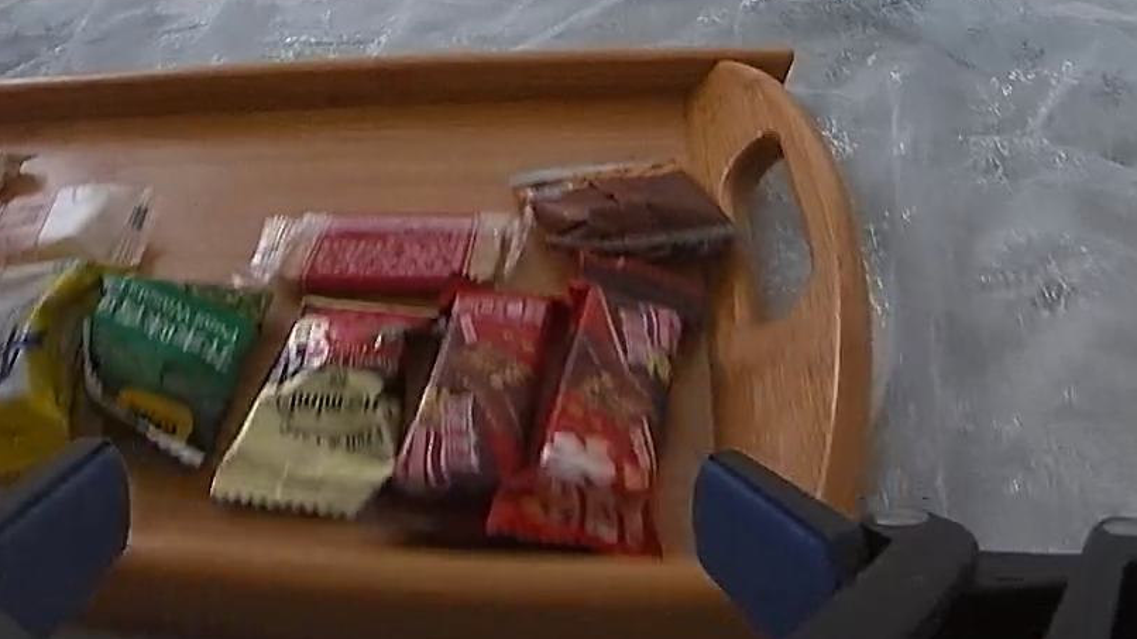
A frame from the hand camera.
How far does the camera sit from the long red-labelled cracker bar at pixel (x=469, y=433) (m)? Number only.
0.216
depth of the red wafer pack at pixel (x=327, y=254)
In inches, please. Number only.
11.8
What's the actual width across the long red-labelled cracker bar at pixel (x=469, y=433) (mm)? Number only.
24
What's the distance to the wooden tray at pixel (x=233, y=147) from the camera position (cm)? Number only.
38.6
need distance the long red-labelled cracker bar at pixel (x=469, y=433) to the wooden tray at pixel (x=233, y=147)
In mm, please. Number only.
199
